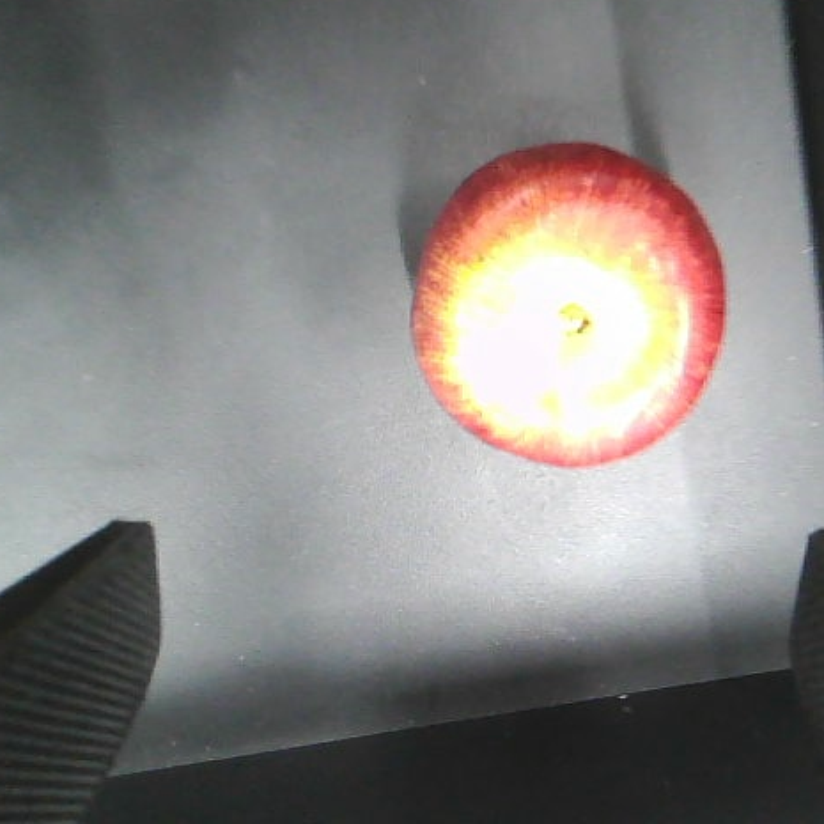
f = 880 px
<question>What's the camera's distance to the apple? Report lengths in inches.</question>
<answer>7.3 in</answer>
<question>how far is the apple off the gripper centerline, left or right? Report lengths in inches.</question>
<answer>Right by 0.6 in</answer>
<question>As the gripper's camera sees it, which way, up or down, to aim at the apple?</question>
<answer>Up</answer>
